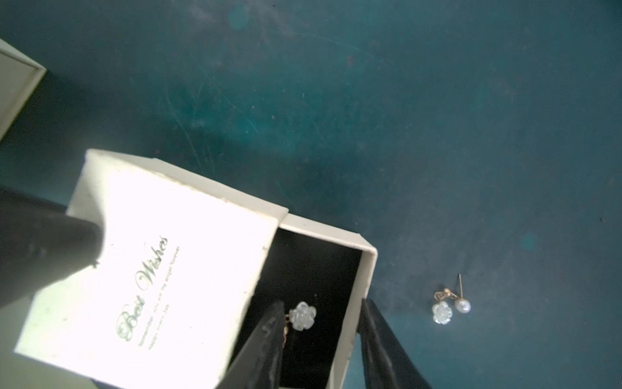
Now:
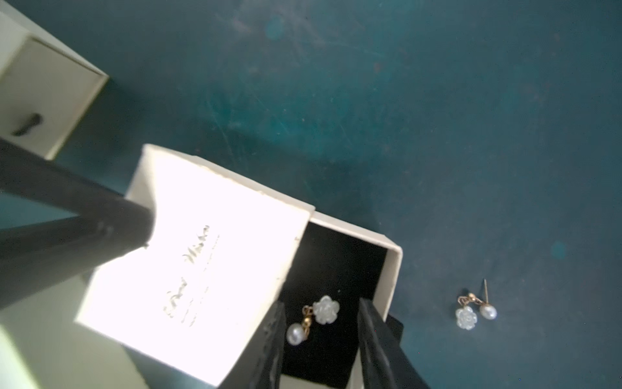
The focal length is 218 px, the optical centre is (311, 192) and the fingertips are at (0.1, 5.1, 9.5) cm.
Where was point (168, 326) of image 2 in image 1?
[126, 350]
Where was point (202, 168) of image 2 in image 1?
[157, 175]
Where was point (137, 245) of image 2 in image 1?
[83, 264]
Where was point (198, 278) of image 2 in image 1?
[156, 296]
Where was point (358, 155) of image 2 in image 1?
[332, 153]
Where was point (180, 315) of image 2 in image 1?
[138, 337]
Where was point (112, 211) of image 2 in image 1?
[45, 230]
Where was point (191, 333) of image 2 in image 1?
[152, 356]
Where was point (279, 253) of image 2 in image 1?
[246, 265]
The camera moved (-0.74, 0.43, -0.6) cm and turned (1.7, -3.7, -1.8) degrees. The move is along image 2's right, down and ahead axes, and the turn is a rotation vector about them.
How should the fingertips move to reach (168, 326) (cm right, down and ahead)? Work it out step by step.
Same point in image 1: (126, 350)
Lens distortion: small
Corrected for the turn = (126, 350) rotated by (-1.7, 3.7, 1.8) degrees = (141, 346)
Disparity in x = 141 - 168 = -27 px
Pixels from centre = 141 - 311 = -170 px
Depth = (focal length * move right - pixels from centre * move ahead) / disparity = (218 * (-0.74) - (-170) * (-0.6)) / (-27) = (-161.32 - 102) / (-27) = -263.32 / (-27) = 9.8 cm
Right of the camera: about -6.4 cm
Down from the camera: about 5.6 cm
Offset = (right, down, depth) - fingertips = (-6.4, 5.6, 9.8) - (0.1, 5.1, 9.5) = (-6.5, 0.5, 0.3) cm
Would the fingertips close on that exact spot? no
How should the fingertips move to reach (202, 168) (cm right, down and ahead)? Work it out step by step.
Same point in image 1: (157, 175)
Lens distortion: small
Corrected for the turn = (157, 175) rotated by (-1.7, 3.7, 1.8) degrees = (178, 178)
Disparity in x = 178 - 202 = -24 px
Pixels from centre = 178 - 311 = -133 px
Depth = (focal length * move right - pixels from centre * move ahead) / disparity = (218 * (-0.74) - (-133) * (-0.6)) / (-24) = (-161.32 - 79.8) / (-24) = -241.12 / (-24) = 10.0 cm
Right of the camera = (x - centre x) * depth / focal length = (202 - 311) * 10.0 / 218 = -5.0 cm
Down from the camera = (y - centre y) * depth / focal length = (168 - 192) * 10.0 / 218 = -1.1 cm
Offset = (right, down, depth) - fingertips = (-5.0, -1.1, 10.0) - (0.1, 5.1, 9.5) = (-5.1, -6.2, 0.5) cm
Would the fingertips close on that exact spot? no
